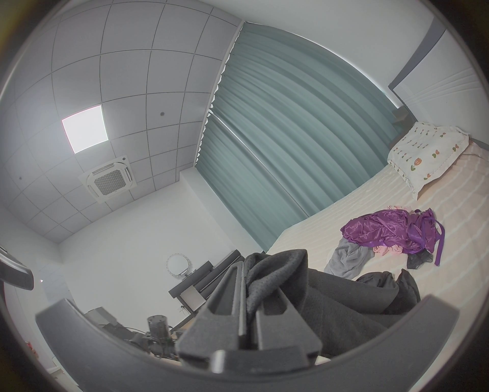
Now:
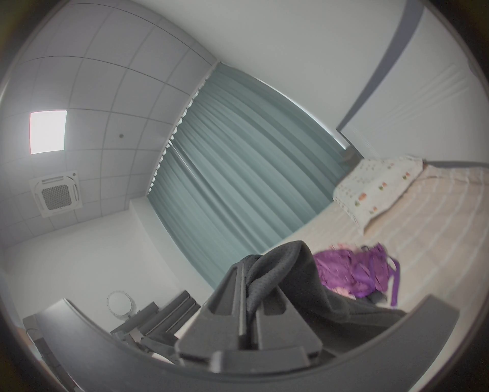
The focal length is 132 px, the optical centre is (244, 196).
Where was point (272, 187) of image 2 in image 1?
[323, 147]
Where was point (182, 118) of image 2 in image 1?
[219, 84]
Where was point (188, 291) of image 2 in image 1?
[239, 251]
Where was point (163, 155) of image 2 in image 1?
[205, 125]
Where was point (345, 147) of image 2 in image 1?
[398, 106]
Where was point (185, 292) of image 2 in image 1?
[236, 251]
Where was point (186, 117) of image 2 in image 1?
[223, 82]
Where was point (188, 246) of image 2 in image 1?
[238, 209]
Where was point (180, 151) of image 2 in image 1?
[222, 118]
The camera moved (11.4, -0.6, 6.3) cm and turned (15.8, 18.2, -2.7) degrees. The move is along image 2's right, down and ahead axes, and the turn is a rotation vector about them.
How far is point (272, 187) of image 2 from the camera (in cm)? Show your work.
Same point in image 1: (323, 147)
Lens distortion: too large to triangulate
Depth ≈ 158.4 cm
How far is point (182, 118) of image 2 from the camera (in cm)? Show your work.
Same point in image 1: (219, 84)
Lens distortion: too large to triangulate
Depth ≈ 200.2 cm
